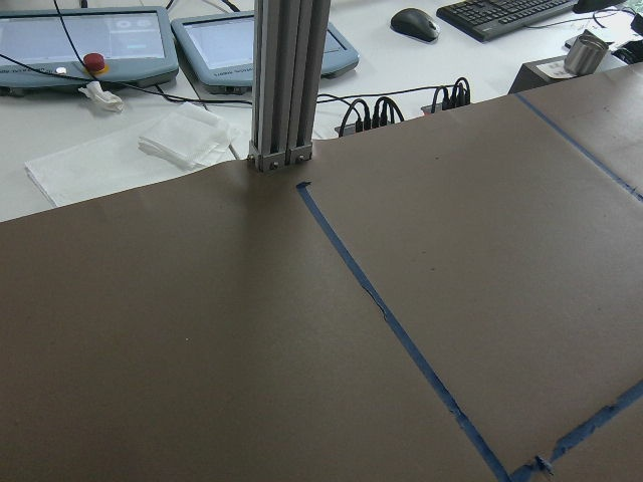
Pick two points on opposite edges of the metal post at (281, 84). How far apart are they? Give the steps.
Physical span ≈ 6.5 cm
Edge pixels: (253, 84), (318, 86)
Apparent span = sqrt((318 - 253)^2 + (86 - 84)^2) = 65 px
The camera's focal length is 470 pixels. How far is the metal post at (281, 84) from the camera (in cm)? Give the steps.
Distance = focal length * physical span / apparent span = 470 * 6.5 / 65 = 47.0 cm
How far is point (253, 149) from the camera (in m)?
0.508
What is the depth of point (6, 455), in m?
0.319
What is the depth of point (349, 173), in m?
0.548
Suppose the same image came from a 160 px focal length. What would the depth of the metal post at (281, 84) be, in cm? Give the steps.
Distance = focal length * physical span / apparent span = 160 * 6.5 / 65 = 16.0 cm
